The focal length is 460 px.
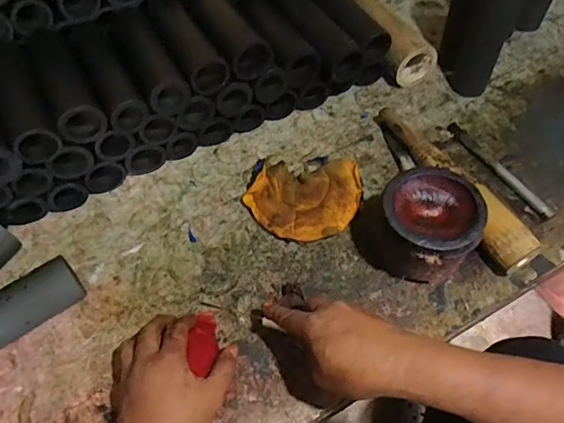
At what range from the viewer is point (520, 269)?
54.1cm

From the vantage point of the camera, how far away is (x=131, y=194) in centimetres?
63.5

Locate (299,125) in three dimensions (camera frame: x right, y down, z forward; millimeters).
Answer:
(26, -131, 702)

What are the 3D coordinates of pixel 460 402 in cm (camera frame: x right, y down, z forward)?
(13.4, 14.4, 34.7)

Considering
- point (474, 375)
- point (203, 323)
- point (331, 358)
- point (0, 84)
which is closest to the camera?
point (474, 375)

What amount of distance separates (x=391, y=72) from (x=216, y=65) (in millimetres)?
291

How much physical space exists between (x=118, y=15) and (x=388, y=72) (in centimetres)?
40.6

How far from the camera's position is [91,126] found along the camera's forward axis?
0.549m

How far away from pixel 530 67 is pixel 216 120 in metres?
0.527

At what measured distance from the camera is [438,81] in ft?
2.457

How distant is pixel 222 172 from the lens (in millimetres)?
654

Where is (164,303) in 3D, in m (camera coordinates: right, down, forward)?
(-0.138, 0.108, 0.540)

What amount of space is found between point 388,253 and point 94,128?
387 millimetres

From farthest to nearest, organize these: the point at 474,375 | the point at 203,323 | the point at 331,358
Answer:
1. the point at 203,323
2. the point at 331,358
3. the point at 474,375

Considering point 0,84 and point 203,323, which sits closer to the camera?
point 203,323

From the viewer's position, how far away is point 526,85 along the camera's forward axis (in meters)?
0.729

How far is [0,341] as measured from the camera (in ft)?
1.614

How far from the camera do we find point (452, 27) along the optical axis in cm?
71.3

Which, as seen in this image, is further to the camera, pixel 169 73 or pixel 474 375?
pixel 169 73

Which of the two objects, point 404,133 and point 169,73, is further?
point 404,133

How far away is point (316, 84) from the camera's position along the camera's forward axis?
687 mm

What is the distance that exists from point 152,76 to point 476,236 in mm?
422

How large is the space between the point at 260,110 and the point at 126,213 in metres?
0.239
